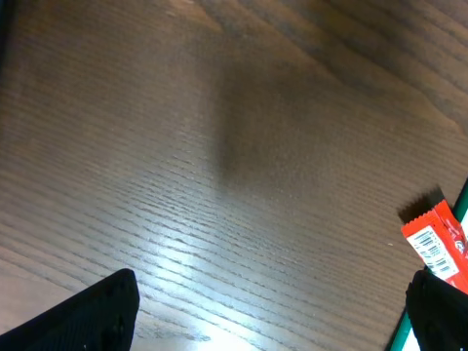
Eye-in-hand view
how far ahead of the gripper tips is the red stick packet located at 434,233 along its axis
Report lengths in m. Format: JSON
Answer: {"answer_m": 0.085}
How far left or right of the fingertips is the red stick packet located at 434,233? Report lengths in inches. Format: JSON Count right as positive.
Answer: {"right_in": 3.9}
